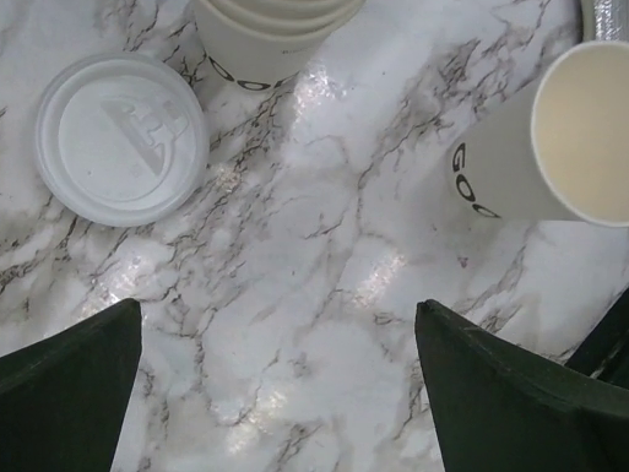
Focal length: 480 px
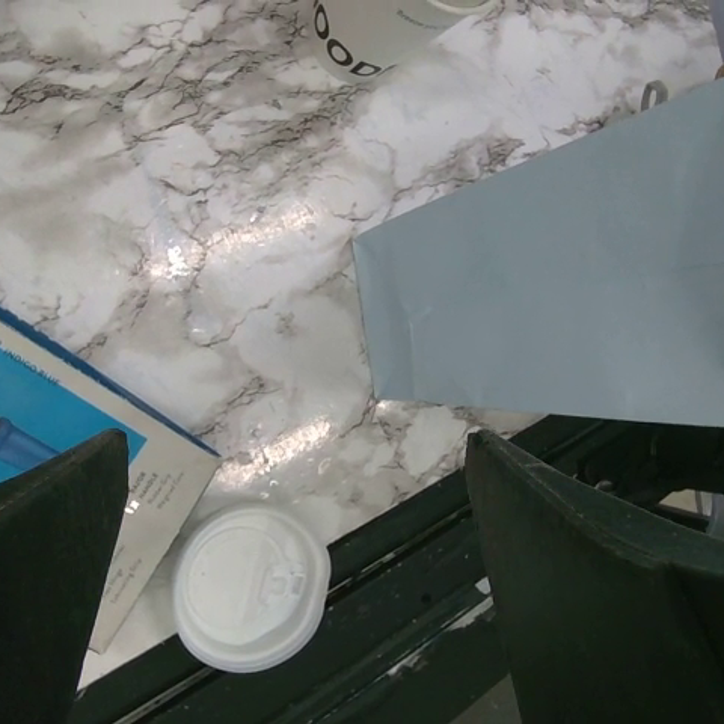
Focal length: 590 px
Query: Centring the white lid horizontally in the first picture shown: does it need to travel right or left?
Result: right
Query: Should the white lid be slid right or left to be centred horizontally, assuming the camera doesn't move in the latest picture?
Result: right
